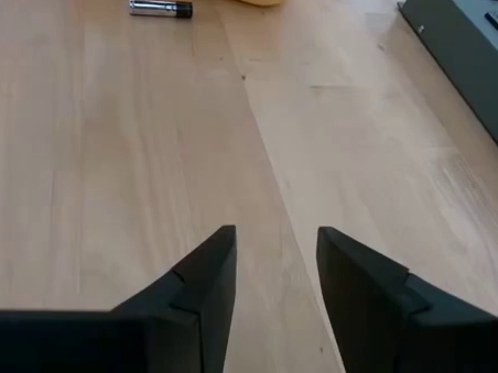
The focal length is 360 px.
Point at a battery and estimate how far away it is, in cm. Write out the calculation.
Pixel: (141, 6)
Opposite edges: (129, 6), (192, 10)
Size in the image = sqrt((192 - 129)^2 + (10 - 6)^2) = 63 px
True size: about 4.2 cm
Distance = focal length * true size / size in the image = 360 * 4.2 / 63 = 24.0 cm
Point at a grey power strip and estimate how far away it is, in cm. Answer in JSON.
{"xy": [497, 42], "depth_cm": 25.4}
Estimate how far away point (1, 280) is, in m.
0.130
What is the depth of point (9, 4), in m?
0.218
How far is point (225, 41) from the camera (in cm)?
24.8
